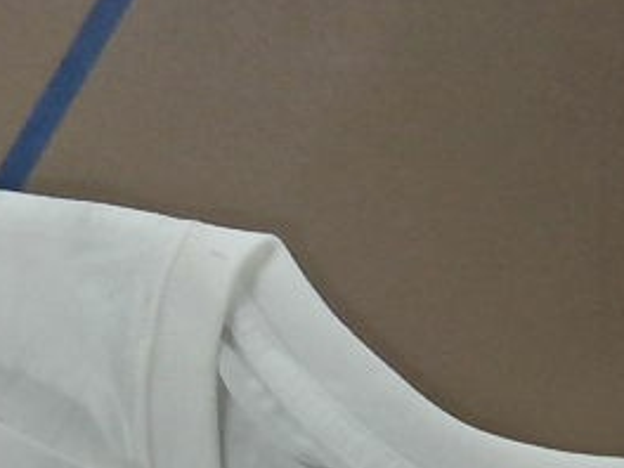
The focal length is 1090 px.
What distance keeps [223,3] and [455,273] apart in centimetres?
10.7

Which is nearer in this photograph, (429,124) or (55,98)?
(429,124)

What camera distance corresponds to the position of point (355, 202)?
0.313m

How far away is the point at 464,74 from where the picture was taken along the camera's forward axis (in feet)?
1.016

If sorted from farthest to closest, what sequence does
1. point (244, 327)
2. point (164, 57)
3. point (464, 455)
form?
point (164, 57), point (244, 327), point (464, 455)

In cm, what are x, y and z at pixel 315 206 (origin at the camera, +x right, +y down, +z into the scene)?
(0.1, -0.8, 31.5)

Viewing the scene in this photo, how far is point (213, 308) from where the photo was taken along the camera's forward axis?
1.030ft

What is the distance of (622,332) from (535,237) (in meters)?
0.035

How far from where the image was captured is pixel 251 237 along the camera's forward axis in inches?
12.42

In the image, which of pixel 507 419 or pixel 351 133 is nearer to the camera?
pixel 507 419

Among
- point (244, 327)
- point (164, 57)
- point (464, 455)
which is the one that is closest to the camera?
point (464, 455)

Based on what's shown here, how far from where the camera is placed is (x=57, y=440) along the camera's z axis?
1.058 feet

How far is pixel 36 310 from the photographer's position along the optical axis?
0.329 meters

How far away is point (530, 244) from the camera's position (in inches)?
11.74

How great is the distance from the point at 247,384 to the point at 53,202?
0.266 ft

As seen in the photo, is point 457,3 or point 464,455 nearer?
point 464,455

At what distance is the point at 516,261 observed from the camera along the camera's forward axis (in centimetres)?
29.9

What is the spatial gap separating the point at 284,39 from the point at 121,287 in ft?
0.284

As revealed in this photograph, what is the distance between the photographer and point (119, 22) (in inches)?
13.37

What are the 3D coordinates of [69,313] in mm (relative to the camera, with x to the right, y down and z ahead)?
(-71, 24, 326)

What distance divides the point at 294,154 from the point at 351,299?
45 millimetres

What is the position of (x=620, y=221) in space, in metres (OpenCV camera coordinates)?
(0.084, -0.004, 0.293)
